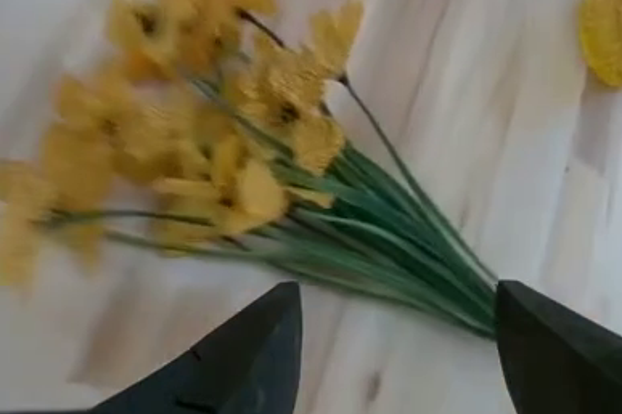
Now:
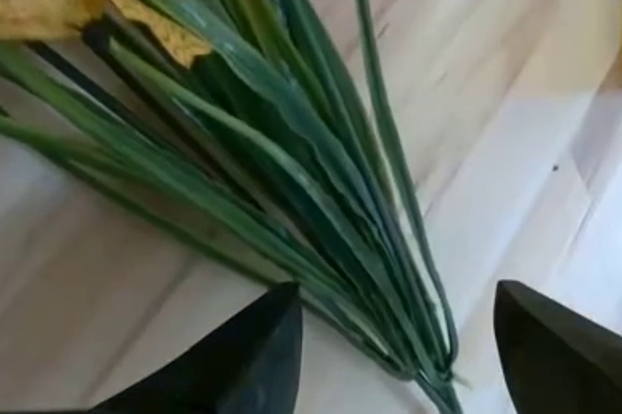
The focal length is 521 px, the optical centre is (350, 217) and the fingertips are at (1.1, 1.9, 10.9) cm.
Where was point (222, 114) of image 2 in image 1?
[342, 219]
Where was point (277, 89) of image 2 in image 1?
[362, 199]
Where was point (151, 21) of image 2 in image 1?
[310, 195]
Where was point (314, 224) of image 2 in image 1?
[403, 261]
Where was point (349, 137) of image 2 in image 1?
[407, 205]
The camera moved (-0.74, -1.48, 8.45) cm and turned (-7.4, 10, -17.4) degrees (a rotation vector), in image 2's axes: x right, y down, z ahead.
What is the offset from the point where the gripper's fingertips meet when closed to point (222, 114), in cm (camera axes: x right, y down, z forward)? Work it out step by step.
Same point in image 1: (342, 219)
Lens distortion: small
Corrected for the turn = (342, 219) rotated by (7.4, -10, 17.4) degrees = (261, 135)
Parallax in x = 261 - 222 = 39 px
Pixels from centre = 261 - 350 = -89 px
Depth = (focal length * move right - pixels from centre * move ahead) / parallax = (521 * (-0.74) - (-89) * 8.45) / 39 = (-385.54 - (-752.05)) / 39 = 366.51 / 39 = 9.4 cm
Right of the camera = (x - centre x) * depth / focal length = (222 - 350) * 9.4 / 521 = -2.3 cm
Down from the camera = (y - centre y) * depth / focal length = (114 - 217) * 9.4 / 521 = -1.9 cm
From the fingertips = (right, down, depth) - fingertips = (-2.3, -1.9, 9.4) - (1.1, 1.9, 10.9) = (-3.4, -3.8, -1.5) cm
Would the fingertips close on that exact spot? no
